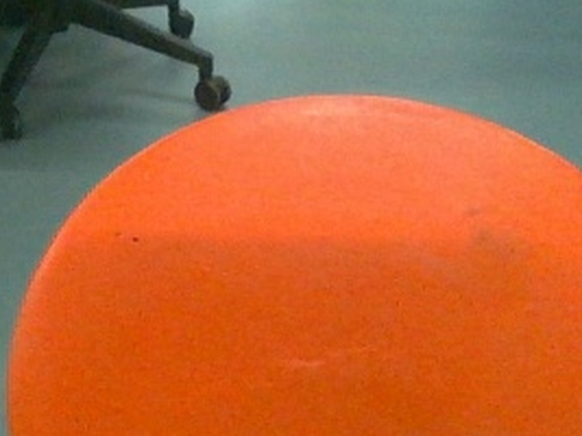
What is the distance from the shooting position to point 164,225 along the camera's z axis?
0.208 feet

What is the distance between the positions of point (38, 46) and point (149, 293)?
1.54 metres

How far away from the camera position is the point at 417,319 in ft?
0.21

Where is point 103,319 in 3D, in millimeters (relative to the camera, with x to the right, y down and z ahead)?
(-13, 7, 61)

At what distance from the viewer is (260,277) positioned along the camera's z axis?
63mm

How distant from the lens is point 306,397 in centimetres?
6.1

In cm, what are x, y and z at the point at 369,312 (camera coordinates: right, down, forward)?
(0.5, 0.7, 6.3)

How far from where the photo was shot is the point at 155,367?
0.199 ft

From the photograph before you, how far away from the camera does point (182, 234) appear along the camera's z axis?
0.208 ft

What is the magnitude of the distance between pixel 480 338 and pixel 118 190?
0.094ft

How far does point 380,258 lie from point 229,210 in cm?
1.1

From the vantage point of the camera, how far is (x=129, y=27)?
5.231ft

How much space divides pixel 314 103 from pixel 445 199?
0.01 m

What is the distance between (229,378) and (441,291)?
0.053ft

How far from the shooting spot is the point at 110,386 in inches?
2.37

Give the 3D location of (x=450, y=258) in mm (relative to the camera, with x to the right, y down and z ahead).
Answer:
(11, 3, 64)

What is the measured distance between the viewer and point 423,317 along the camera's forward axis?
0.208ft

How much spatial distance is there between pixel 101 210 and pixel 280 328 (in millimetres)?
16
